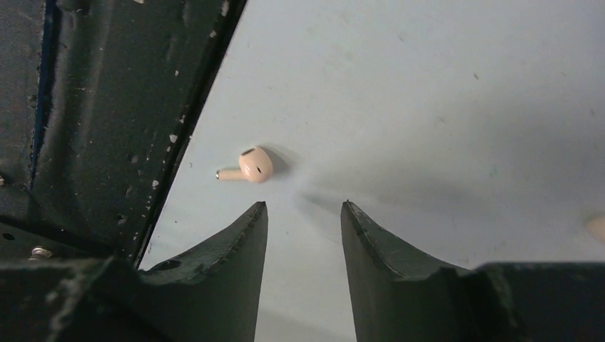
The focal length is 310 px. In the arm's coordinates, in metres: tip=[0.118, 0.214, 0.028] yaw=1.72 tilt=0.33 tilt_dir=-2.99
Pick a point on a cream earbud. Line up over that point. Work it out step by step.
Cream earbud: pixel (255, 171)
Going straight down, the gripper lands at: (304, 182)
Offset right in the image ≈ -0.026 m
Offset up in the image ≈ 0.011 m
Image right, in the arm's axes = (cos(yaw), sin(yaw)) = (cos(1.72), sin(1.72)) = (-0.149, 0.989)
Image up, in the arm's axes = (-sin(yaw), cos(yaw)) = (-0.989, -0.149)
Move = offset right × image right + offset up × image up = -0.026 × (-0.149, 0.989) + 0.011 × (-0.989, -0.149) = (-0.007, -0.027) m
Goal = tip + move = (0.118, 0.214) + (-0.007, -0.027) = (0.111, 0.187) m
Distance to move = √((-0.007)² + (-0.027)²) = 0.028 m
Already lined up (within 0.02 m)? 0.028 ≥ 0.02, so no
